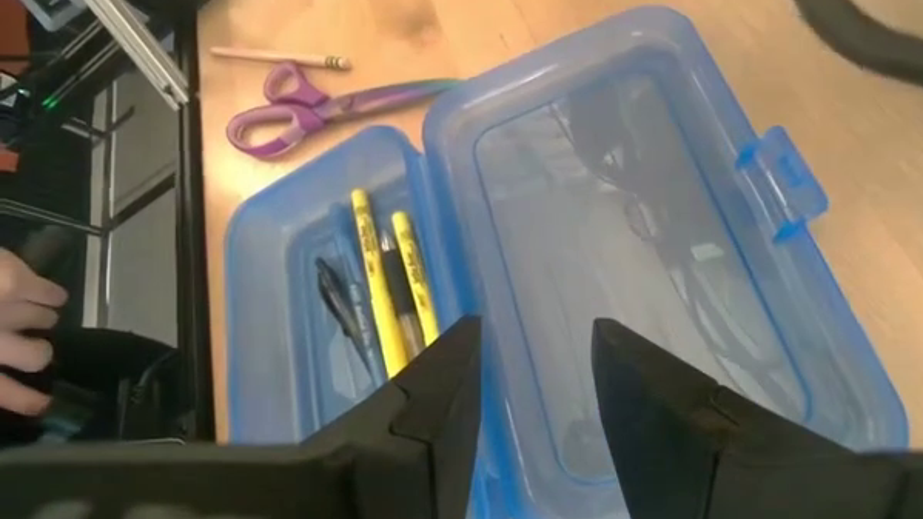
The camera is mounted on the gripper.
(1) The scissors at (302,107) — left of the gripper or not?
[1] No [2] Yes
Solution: 2
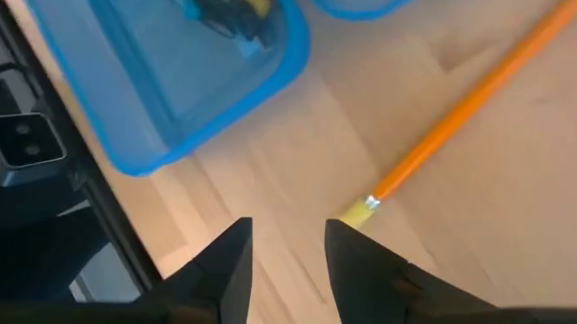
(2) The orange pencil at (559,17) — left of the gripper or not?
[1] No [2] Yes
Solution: 1
